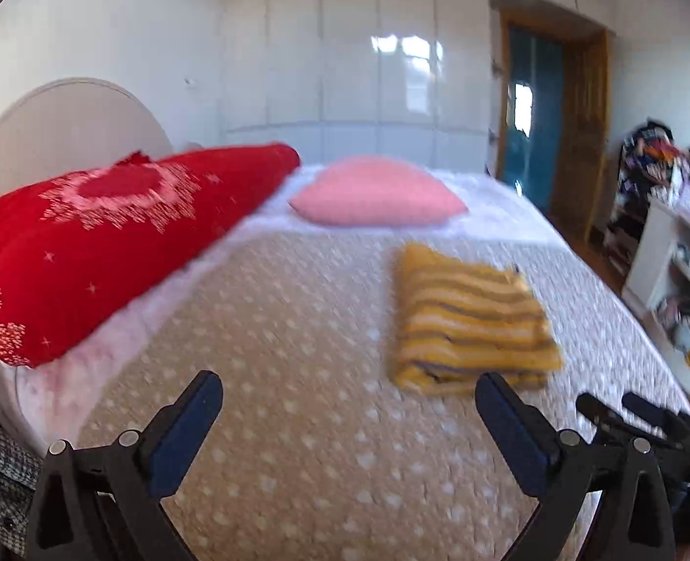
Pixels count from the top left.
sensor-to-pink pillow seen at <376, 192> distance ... 65.0 cm
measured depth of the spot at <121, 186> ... 44.7 cm
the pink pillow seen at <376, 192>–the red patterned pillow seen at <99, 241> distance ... 56.8 cm
